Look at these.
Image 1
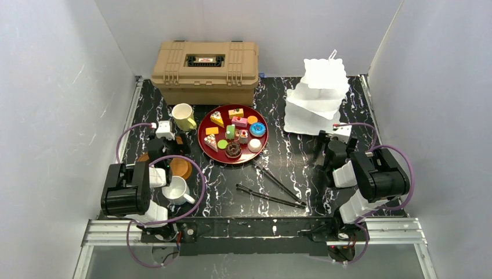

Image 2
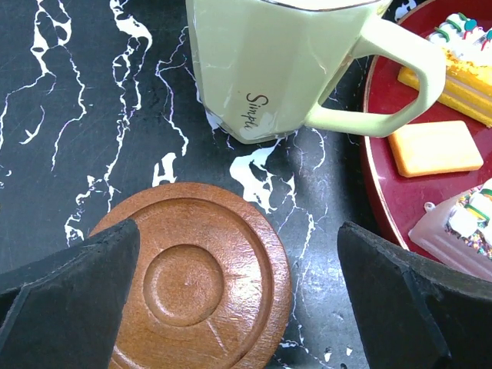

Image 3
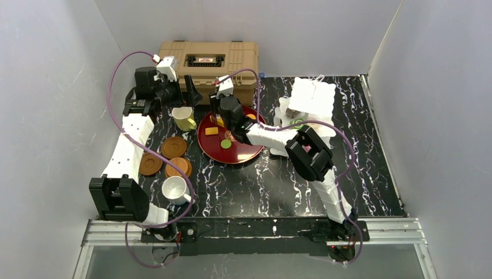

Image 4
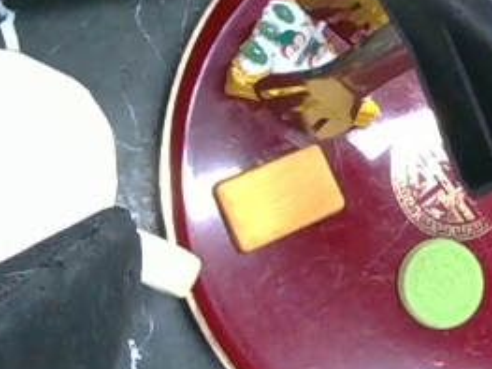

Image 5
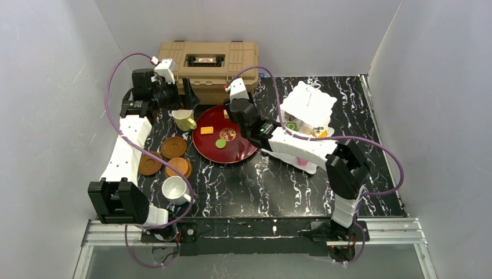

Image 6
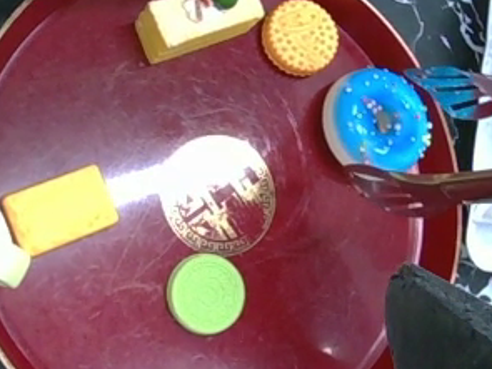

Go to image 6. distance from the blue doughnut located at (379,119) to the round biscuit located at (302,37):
68 millimetres.
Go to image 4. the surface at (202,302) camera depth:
382 millimetres.
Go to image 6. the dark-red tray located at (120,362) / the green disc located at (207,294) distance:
60 millimetres.
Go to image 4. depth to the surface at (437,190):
413 millimetres.
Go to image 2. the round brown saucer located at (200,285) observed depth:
170 millimetres.
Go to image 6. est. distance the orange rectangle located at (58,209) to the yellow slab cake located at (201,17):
128 millimetres.
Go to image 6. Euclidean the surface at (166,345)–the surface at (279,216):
101 millimetres.
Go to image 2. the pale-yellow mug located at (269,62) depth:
129 millimetres.
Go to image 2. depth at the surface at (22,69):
212 millimetres.
